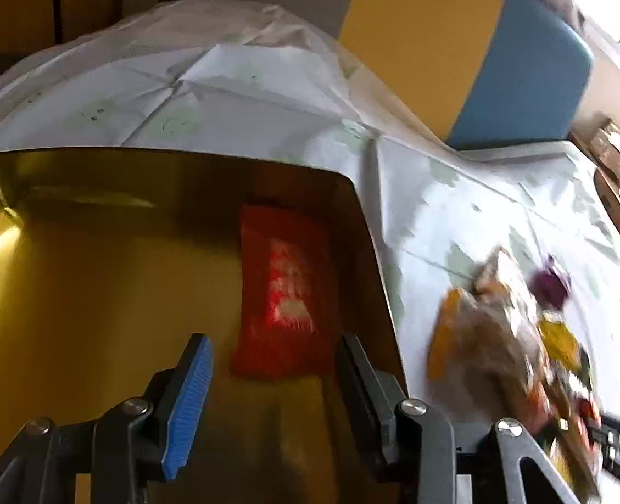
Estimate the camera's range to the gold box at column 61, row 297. 16.4 cm
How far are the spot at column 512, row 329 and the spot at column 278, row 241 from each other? 16.6 cm
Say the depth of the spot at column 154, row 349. 16.6 cm
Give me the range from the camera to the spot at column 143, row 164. 19.6 cm
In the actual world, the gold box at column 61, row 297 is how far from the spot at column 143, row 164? 10.0 cm
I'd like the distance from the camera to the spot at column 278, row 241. 21.2 cm
